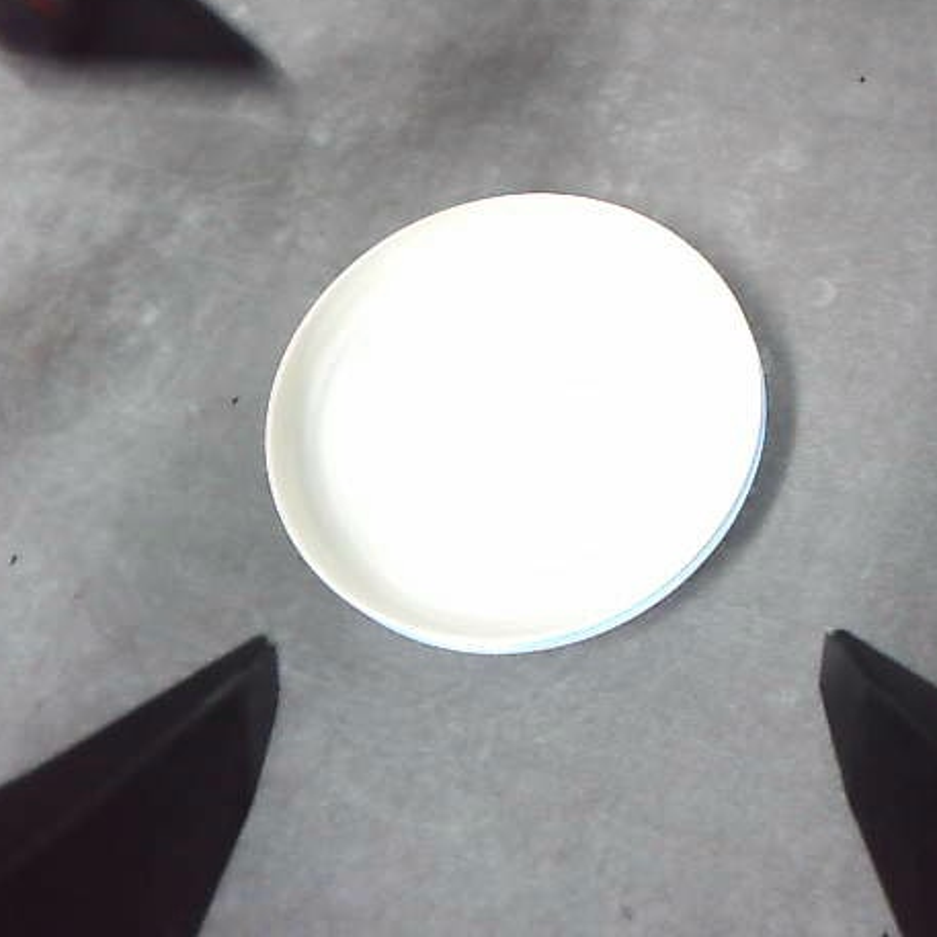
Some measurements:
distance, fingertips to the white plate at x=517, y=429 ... 279 mm
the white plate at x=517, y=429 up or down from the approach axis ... down
